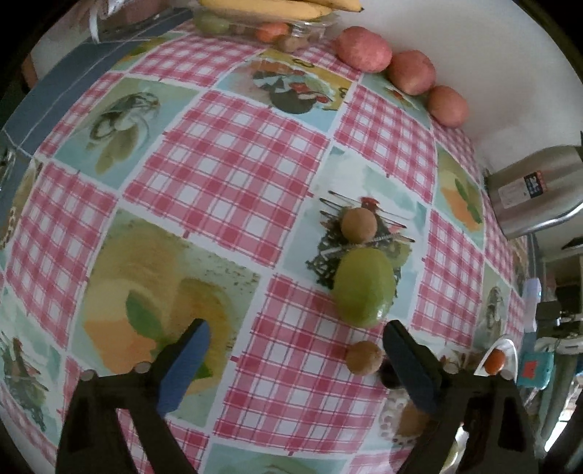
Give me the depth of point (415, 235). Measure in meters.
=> 0.183 meters
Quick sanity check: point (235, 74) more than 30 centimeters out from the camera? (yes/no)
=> No
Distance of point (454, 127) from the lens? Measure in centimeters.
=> 24.4 centimeters
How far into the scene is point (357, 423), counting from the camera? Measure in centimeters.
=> 13.8 centimeters
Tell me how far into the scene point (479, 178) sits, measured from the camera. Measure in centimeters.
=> 25.9 centimeters
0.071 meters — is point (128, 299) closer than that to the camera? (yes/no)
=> No
